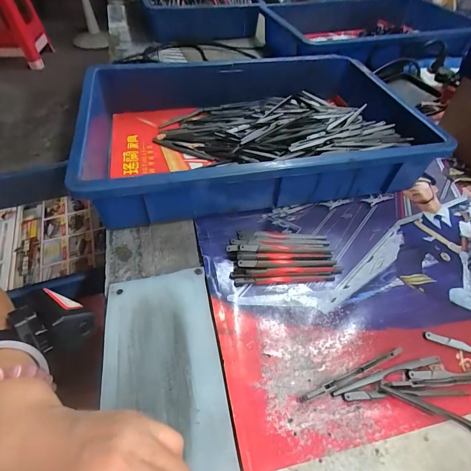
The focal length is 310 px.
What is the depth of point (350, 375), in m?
0.257
